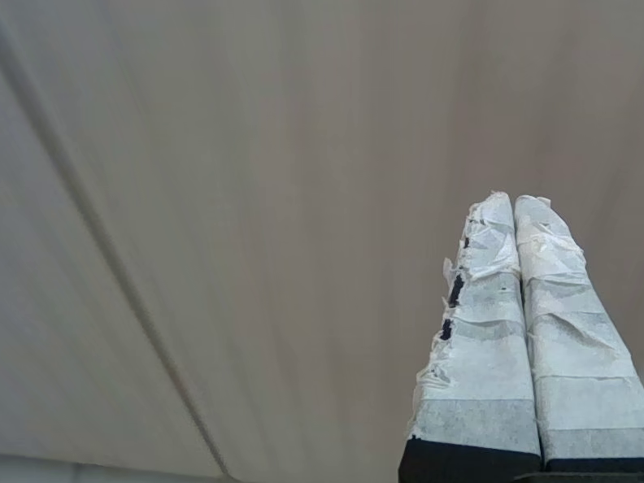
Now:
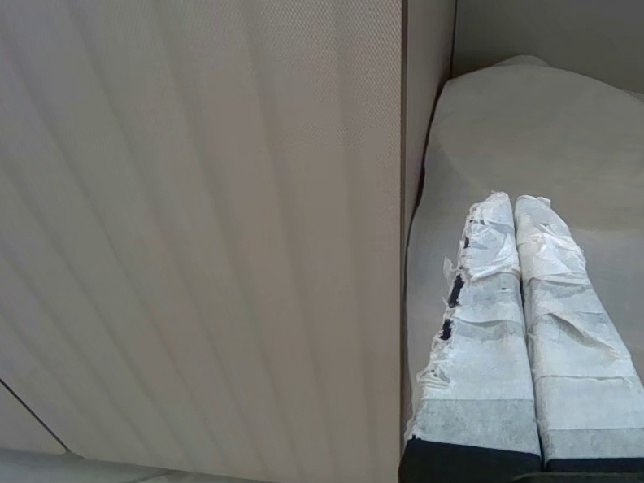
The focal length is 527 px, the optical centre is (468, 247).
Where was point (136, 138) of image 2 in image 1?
[483, 179]
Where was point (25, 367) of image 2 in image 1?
[230, 396]
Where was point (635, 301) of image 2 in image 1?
out of view
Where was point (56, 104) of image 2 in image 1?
[416, 146]
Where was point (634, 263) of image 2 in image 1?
out of view
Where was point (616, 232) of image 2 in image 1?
out of view
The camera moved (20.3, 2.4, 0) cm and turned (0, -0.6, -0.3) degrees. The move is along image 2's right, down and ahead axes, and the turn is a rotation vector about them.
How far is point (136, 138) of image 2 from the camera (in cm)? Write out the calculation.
In image 1: (483, 179)
Lens distortion: small
With the camera's turn undone = (483, 179) rotated by (0, 0.6, 0.3) degrees = (489, 179)
Shift in x = 489 - 136 = 353 px
Pixels from centre = 489 - 468 = 21 px
Depth = (focal length * move right - pixels from centre * move ahead) / shift = (527 * 20.3 - 21 * 0) / 353 = (10698.1 - 0) / 353 = 10698.1 / 353 = 30.3 cm
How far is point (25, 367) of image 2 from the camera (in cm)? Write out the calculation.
In image 1: (230, 396)
Lens distortion: too large to triangulate
Estimated depth ≈ 49.3 cm
